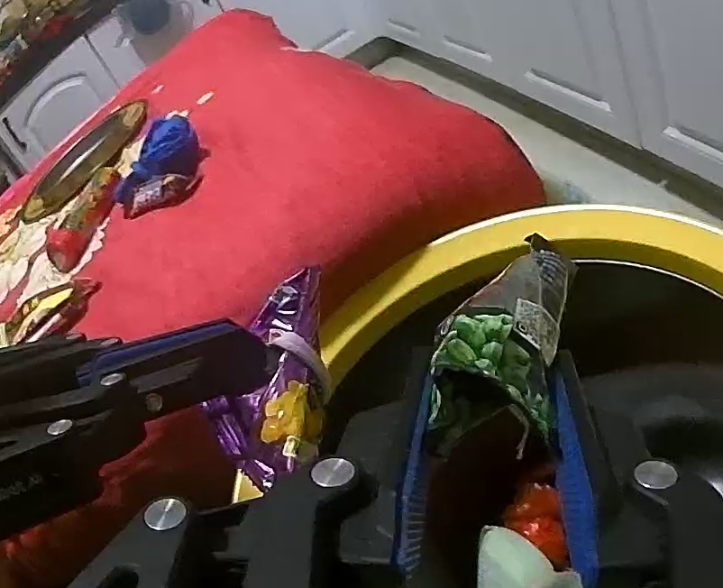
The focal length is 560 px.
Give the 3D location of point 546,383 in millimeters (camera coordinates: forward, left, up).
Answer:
(110, -38, -19)

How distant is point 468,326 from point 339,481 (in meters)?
0.049

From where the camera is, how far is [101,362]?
0.166 meters

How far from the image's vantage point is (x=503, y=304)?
125 mm

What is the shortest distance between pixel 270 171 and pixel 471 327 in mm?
232

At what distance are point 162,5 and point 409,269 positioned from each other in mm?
1564

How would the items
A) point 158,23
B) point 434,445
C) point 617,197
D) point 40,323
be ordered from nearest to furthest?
point 434,445 < point 40,323 < point 617,197 < point 158,23

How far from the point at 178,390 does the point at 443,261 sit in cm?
16.8

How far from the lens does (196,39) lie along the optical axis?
673 mm

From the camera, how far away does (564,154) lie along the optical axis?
1060 millimetres

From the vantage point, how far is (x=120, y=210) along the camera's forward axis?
420 mm

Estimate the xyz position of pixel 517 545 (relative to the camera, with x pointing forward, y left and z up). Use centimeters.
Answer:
(34.2, -9.7, -17.5)

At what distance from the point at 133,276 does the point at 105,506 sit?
139 millimetres

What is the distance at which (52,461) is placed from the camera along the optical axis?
10.7 cm

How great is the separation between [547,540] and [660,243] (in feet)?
0.782

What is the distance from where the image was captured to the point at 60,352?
185 mm

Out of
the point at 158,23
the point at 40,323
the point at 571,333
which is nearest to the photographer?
the point at 571,333

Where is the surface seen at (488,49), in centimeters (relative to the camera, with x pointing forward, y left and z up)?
(113.6, -27.0, 55.0)

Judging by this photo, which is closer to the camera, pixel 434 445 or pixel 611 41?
pixel 434 445

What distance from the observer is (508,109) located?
4.103ft

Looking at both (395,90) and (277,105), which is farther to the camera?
(277,105)

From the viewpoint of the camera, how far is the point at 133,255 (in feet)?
1.144

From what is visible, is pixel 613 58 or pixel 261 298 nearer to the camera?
pixel 261 298
